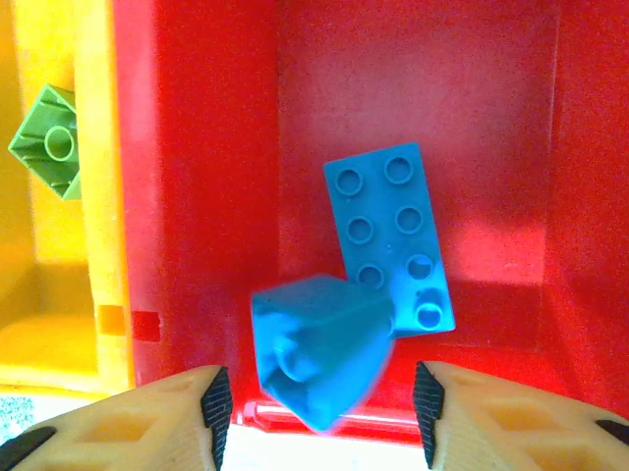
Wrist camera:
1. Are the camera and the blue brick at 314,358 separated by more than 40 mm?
Yes.
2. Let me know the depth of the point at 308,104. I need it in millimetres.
144
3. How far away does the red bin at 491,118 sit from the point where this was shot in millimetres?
133
